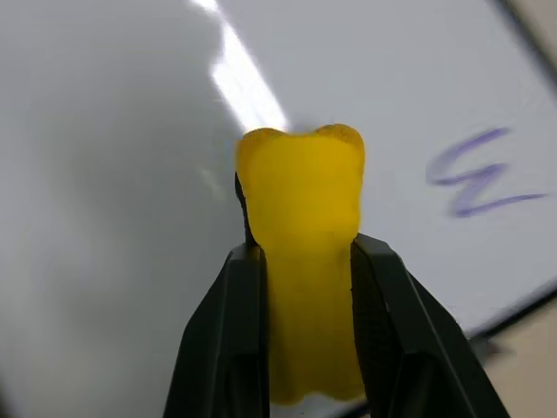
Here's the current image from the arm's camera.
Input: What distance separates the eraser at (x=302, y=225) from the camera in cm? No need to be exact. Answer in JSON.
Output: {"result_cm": 9}
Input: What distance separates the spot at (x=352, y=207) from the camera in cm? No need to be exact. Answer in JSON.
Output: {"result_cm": 10}
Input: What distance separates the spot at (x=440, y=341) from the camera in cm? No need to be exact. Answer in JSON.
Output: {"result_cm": 6}
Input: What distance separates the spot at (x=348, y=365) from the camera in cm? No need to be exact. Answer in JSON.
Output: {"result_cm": 9}
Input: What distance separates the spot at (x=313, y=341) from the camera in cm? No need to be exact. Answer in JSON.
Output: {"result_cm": 9}
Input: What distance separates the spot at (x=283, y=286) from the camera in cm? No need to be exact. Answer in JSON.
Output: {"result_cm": 9}
